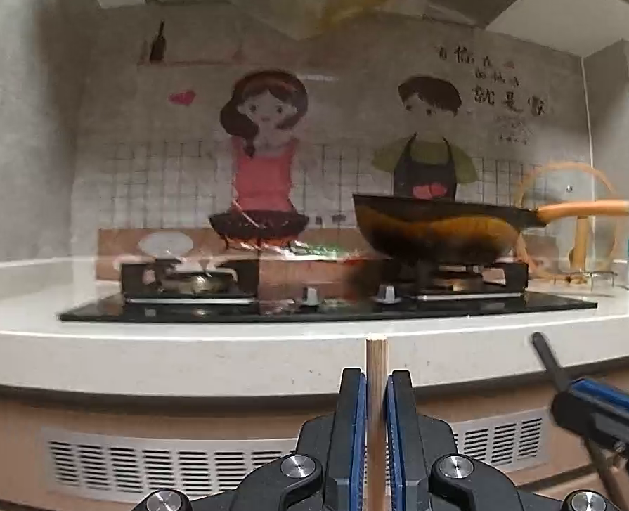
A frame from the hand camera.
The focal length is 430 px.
* **camera depth of pixel (142, 269):** 59.7 centimeters
* **pixel (154, 445) observed depth:** 38.1 centimeters
* **larger camera distance pixel (43, 79) or pixel (248, 48):** pixel (248, 48)
* **camera depth of pixel (191, 457):** 38.5 centimeters
